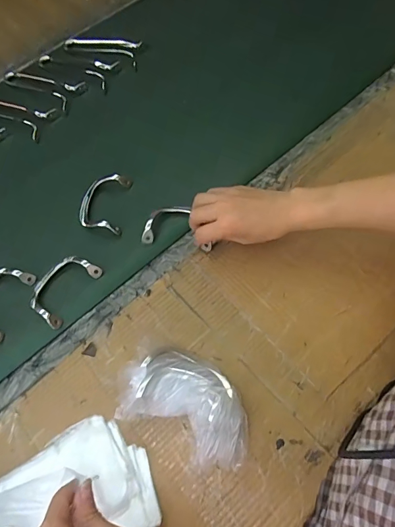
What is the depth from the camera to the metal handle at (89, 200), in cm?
58.6
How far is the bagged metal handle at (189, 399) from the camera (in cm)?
42.9
